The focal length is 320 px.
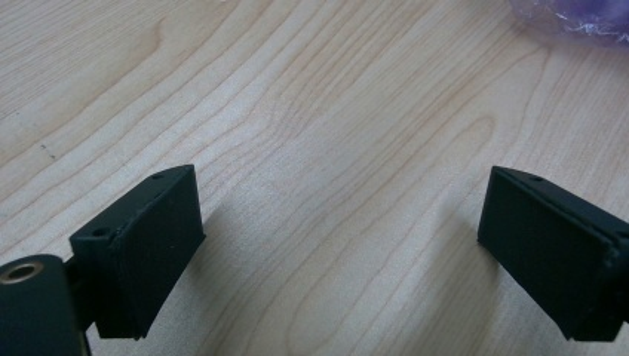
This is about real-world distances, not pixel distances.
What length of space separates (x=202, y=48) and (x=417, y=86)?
0.091 metres

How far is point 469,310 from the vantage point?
0.093 meters

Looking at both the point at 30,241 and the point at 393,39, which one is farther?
the point at 393,39

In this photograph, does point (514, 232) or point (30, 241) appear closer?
point (514, 232)

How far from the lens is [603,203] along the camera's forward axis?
10.7 centimetres

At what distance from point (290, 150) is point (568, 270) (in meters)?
0.084

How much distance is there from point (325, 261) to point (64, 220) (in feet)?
0.281

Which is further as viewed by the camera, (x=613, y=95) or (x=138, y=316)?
(x=613, y=95)

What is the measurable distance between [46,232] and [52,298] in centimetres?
6.5

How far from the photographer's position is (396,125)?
0.120 meters

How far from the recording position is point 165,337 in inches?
3.52

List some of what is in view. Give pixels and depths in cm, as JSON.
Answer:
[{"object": "bag", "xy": [579, 18], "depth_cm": 14.0}]

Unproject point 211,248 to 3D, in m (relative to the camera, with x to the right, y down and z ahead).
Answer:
(-0.032, 0.022, 0.100)

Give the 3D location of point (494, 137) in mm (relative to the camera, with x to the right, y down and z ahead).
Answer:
(67, -15, 118)

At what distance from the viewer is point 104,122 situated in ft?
0.394

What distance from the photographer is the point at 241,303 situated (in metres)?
0.093

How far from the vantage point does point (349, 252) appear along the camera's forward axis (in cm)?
10.0

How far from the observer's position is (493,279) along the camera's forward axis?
0.317ft
